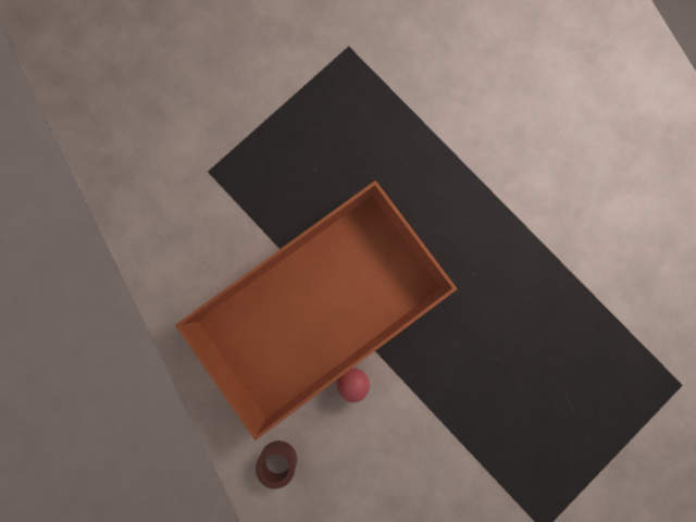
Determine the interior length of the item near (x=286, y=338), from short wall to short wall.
276 mm
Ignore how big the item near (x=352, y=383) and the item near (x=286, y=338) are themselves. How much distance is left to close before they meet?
4 mm
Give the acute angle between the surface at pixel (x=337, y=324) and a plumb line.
90 deg
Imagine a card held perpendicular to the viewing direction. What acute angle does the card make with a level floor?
4 deg
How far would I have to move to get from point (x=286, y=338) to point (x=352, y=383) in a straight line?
101 mm
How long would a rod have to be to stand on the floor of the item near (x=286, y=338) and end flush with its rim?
48 mm
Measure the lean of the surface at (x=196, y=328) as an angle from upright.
1 deg
